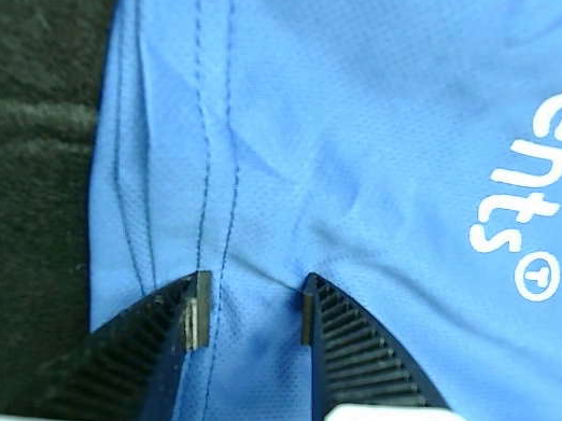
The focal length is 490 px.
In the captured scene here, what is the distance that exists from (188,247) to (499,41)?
8.8 centimetres

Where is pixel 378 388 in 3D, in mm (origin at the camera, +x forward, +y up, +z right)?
(89, -31, 17)

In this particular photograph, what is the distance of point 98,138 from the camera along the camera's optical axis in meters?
0.112

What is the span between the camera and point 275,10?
0.105 metres

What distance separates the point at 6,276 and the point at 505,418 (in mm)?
160

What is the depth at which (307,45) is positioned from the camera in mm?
111

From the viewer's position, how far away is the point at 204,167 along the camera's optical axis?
0.378 feet

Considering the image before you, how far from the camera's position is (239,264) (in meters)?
0.127

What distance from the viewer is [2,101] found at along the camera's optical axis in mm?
111

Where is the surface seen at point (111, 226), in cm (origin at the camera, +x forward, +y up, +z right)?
(12.0, -0.4, -4.2)

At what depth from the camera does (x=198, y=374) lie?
137 millimetres

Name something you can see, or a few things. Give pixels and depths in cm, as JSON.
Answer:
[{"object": "double-stitched hem", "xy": [219, 113], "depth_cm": 11.2}]

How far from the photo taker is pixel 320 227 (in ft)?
0.429

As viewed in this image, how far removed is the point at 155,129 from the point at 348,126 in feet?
0.153

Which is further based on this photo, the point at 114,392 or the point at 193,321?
the point at 193,321

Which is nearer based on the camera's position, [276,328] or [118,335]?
[118,335]

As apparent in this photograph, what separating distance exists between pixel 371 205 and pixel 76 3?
8.6cm
